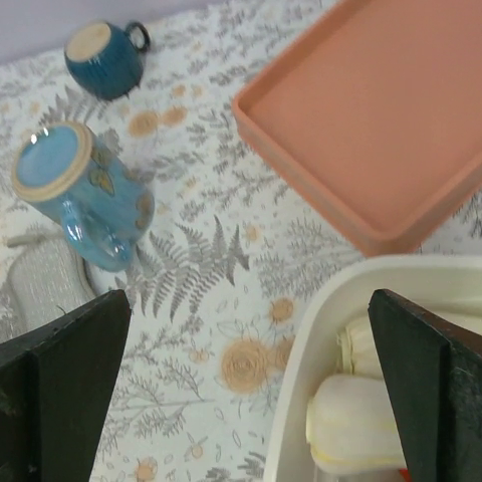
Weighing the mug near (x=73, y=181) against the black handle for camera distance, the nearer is the mug.
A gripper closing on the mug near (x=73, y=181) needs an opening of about 8.1 centimetres.
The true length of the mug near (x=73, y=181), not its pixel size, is 13.4 centimetres.
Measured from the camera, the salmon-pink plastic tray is 40.6 centimetres away.
